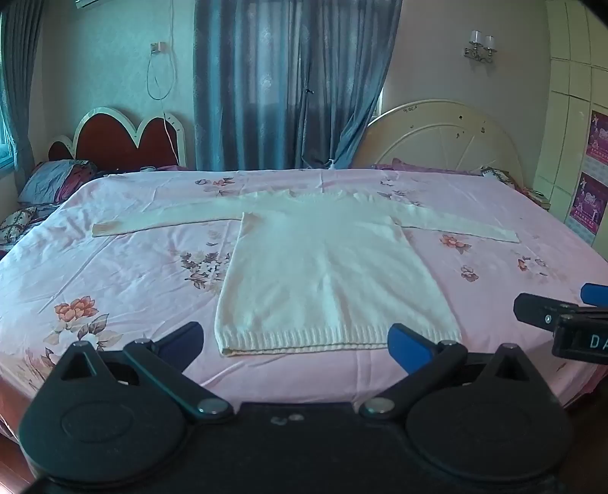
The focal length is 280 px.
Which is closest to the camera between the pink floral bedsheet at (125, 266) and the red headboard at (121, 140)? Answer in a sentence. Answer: Of the red headboard at (121, 140) and the pink floral bedsheet at (125, 266), the one nearer the lens is the pink floral bedsheet.
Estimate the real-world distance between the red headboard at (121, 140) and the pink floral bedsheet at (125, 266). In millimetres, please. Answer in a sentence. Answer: Taking depth into account, the red headboard at (121, 140) and the pink floral bedsheet at (125, 266) are 1930 mm apart.
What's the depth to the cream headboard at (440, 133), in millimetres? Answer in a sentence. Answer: The distance from the camera to the cream headboard at (440, 133) is 1935 mm.
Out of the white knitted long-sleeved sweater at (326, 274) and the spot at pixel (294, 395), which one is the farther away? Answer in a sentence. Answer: Between the white knitted long-sleeved sweater at (326, 274) and the spot at pixel (294, 395), the greater distance from the camera belongs to the white knitted long-sleeved sweater at (326, 274).
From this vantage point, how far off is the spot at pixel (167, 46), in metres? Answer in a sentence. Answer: The camera sees the spot at pixel (167, 46) at a depth of 1.506 m.
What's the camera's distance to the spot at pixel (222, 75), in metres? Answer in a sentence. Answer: The estimated depth of the spot at pixel (222, 75) from the camera is 1.616 m.
